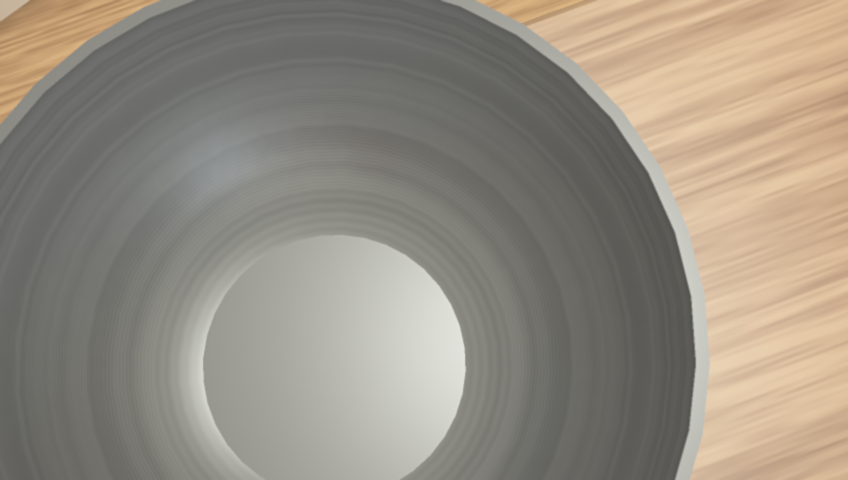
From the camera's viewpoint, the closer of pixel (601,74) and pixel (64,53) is pixel (601,74).
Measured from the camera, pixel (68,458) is 316mm away.
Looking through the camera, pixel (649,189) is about 288mm away.
